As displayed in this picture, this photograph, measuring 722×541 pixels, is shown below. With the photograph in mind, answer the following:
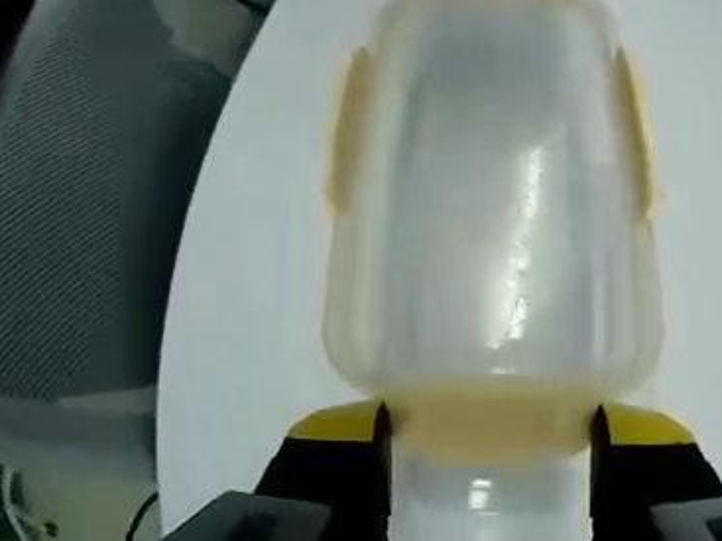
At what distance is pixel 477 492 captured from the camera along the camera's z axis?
187mm

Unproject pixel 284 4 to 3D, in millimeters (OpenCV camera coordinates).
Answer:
(-84, -226, 313)

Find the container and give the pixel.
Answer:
(498, 197)

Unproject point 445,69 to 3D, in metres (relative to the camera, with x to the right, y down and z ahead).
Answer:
(0.040, -0.104, 0.196)

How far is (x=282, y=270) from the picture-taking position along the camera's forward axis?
0.807 feet

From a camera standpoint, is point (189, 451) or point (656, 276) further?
point (189, 451)

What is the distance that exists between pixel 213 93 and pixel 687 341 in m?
0.394

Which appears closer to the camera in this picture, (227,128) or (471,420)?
(471,420)

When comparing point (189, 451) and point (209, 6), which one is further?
point (209, 6)

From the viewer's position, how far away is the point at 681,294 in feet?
0.573

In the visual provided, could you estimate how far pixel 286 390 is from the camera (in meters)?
0.229

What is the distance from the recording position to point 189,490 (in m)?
0.235

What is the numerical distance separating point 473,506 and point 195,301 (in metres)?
0.203

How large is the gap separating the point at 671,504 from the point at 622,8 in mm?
328

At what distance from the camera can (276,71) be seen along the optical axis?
0.290m

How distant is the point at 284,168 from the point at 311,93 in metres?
0.059

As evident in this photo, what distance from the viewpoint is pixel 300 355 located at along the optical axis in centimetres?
23.1

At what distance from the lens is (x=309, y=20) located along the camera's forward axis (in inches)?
11.69

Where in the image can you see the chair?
(75, 197)
